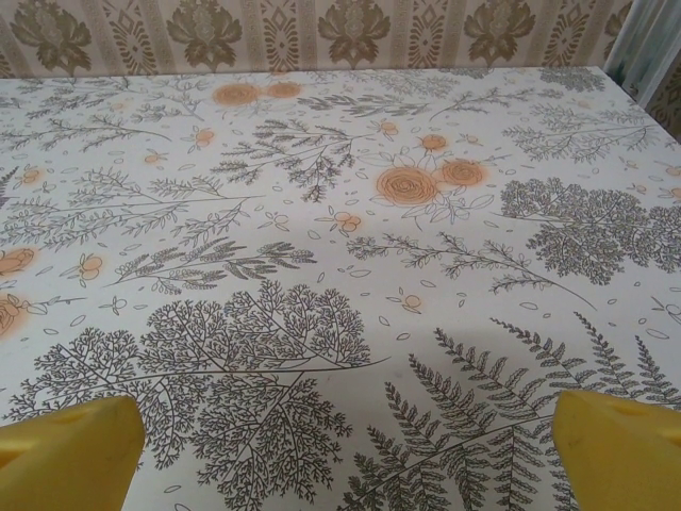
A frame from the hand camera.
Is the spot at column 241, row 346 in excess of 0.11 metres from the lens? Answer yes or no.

yes

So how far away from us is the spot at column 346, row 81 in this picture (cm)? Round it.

37 centimetres

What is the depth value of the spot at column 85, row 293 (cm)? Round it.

22 centimetres

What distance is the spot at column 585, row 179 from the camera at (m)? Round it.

0.28 metres

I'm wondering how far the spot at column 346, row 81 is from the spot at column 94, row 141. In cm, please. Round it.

21 centimetres

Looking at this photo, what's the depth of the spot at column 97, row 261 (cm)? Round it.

23 centimetres

